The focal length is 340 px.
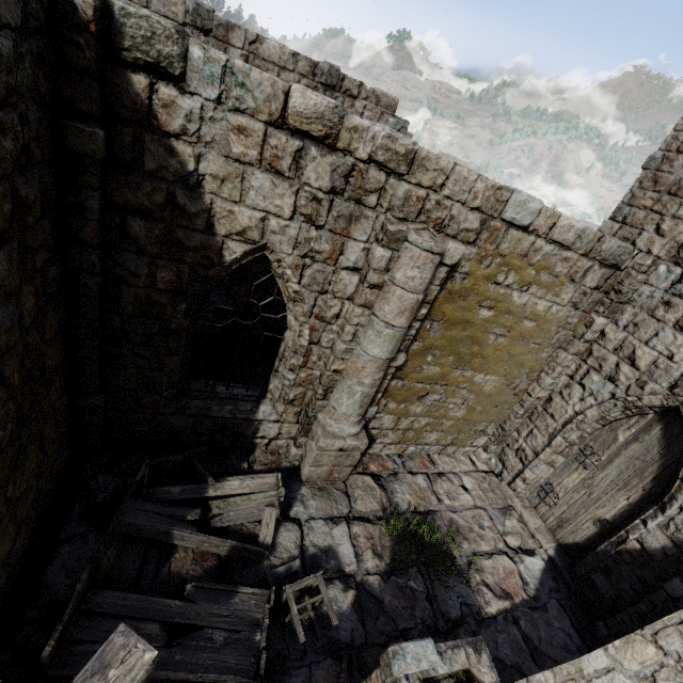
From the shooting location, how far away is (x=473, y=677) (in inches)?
141

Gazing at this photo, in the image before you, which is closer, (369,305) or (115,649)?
(115,649)

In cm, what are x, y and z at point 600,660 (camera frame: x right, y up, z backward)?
(358, -440, -472)

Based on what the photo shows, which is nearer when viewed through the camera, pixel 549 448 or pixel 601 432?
pixel 601 432

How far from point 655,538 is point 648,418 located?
206cm

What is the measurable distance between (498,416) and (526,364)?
1.69 meters

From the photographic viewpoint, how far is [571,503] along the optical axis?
7504 mm

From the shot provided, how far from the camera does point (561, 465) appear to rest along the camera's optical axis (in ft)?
25.7

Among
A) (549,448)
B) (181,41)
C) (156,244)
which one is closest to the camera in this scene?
(181,41)

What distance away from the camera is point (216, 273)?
473 centimetres

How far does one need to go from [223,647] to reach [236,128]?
19.9 ft

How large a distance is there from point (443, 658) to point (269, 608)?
2.28m

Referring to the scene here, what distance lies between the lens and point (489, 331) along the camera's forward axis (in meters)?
6.66

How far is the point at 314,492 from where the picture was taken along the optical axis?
21.8 feet

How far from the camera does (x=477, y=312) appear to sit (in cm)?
632

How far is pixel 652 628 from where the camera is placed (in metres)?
4.65

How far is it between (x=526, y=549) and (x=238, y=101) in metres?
9.46

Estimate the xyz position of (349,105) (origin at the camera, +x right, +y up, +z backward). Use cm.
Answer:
(18, 518, -748)

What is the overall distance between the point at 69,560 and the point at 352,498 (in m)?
4.47

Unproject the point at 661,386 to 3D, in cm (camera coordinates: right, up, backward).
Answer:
(580, -82, -620)

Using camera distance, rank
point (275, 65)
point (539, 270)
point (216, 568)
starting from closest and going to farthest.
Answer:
point (216, 568)
point (539, 270)
point (275, 65)

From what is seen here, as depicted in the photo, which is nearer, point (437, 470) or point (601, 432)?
point (601, 432)

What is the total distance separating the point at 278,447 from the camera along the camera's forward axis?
7.11 meters
